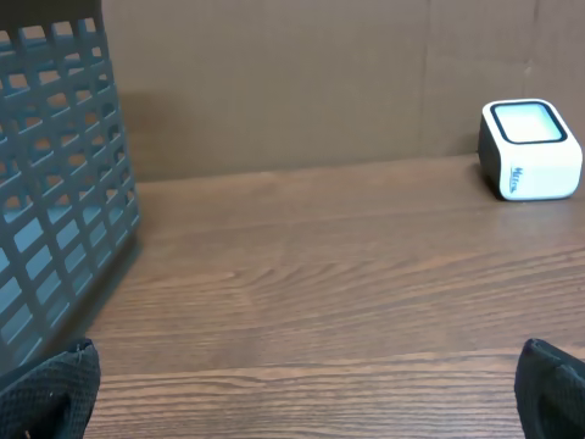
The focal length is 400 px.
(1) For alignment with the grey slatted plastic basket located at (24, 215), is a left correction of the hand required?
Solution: yes
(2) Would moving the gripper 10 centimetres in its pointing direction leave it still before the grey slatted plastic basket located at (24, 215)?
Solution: yes
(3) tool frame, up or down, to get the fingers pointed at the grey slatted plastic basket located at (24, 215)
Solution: down
